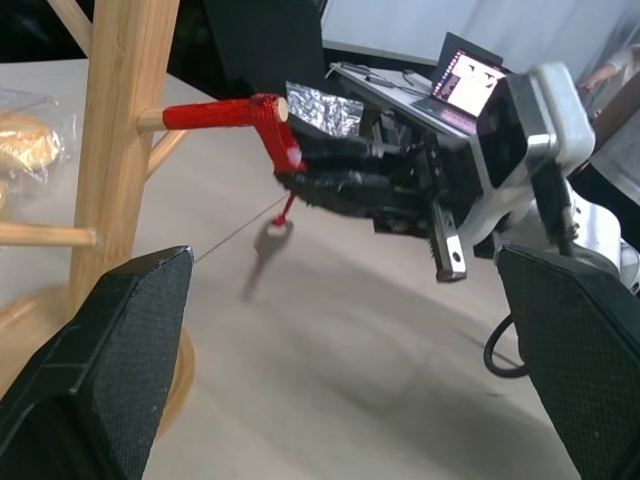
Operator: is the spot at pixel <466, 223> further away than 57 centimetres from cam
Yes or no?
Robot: No.
